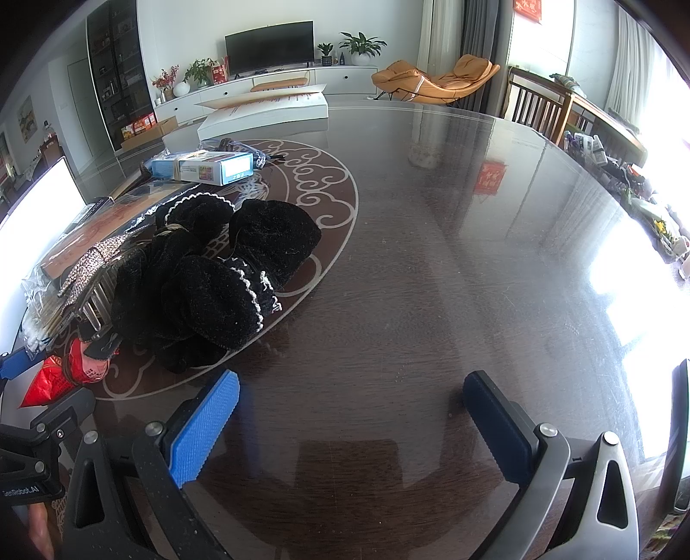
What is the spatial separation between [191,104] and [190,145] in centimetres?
265.1

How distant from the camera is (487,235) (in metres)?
0.17

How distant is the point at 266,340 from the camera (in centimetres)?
12.3

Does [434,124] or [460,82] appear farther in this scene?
[460,82]

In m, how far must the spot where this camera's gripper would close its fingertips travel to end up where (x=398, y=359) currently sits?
0.03

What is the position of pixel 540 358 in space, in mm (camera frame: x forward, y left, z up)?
(114, -104, -34)

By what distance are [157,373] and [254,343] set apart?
0.06m

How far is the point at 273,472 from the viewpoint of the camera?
8.7 centimetres

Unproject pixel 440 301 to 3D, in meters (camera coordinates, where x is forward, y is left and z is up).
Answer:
(0.136, -0.049, -0.002)

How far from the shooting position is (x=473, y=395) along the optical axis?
9.5cm

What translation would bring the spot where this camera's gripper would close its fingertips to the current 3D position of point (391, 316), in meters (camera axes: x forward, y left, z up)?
(0.002, -0.020, 0.027)

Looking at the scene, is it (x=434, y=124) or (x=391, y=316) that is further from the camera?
(x=434, y=124)

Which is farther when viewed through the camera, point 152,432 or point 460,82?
point 460,82

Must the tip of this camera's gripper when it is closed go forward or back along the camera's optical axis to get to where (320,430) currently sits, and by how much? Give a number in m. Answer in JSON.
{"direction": "back", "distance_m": 0.030}

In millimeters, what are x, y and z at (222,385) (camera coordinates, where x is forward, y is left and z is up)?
(91, 49, -35)

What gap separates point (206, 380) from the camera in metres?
0.11

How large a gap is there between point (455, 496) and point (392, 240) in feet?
0.48

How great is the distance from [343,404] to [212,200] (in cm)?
13.7

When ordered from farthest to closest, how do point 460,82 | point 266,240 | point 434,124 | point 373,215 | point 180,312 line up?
point 460,82
point 434,124
point 373,215
point 266,240
point 180,312

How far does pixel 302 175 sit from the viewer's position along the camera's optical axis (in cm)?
21.4

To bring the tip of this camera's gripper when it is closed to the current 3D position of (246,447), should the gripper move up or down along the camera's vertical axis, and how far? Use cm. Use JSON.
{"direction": "down", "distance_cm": 2.7}

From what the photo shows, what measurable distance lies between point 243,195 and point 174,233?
0.10 metres

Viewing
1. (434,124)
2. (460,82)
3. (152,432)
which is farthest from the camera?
(460,82)

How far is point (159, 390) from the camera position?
10.4 centimetres

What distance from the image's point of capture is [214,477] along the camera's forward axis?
3.27 inches

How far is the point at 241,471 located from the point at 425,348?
0.10m

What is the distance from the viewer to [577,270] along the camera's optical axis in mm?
153
